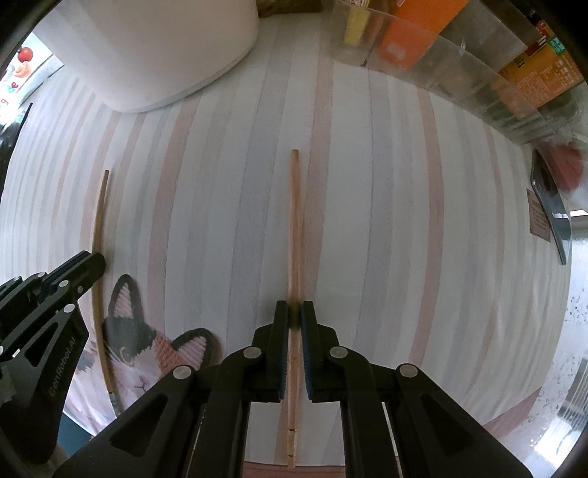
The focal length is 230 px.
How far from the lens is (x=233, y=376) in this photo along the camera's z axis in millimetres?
62

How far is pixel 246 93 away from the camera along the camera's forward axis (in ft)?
0.469

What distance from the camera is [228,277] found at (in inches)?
5.48

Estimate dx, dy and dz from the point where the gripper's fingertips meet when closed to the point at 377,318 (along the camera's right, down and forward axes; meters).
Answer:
(0.054, 0.011, 0.010)

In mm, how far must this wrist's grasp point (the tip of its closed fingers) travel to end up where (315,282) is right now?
21

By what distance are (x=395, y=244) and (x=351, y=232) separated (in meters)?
0.033

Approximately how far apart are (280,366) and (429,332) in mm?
127

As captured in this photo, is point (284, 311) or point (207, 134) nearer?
point (284, 311)

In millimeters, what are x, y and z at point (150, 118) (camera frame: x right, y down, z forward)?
(-125, -113, 142)

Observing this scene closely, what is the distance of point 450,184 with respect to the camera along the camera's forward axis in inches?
5.65

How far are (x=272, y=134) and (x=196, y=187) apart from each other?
64 millimetres

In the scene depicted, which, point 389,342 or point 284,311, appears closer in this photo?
point 284,311

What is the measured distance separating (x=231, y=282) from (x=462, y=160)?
20.9 centimetres

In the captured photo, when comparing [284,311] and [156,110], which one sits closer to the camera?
[284,311]

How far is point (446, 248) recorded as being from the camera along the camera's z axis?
142 mm

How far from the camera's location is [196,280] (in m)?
0.139

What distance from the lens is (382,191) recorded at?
143mm

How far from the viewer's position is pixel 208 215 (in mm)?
141

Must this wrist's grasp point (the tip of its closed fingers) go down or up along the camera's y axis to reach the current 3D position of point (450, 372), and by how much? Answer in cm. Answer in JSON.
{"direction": "down", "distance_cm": 7.0}

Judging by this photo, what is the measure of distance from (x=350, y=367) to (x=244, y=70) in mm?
213

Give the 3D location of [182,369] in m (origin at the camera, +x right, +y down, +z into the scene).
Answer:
(-0.039, 0.042, 0.063)

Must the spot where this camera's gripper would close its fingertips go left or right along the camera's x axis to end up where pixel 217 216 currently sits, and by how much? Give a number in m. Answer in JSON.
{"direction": "left", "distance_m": 0.052}

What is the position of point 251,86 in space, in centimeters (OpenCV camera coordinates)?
(-3.4, -12.8, 14.3)

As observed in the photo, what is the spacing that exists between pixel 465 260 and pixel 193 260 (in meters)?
0.204

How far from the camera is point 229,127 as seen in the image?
0.470ft
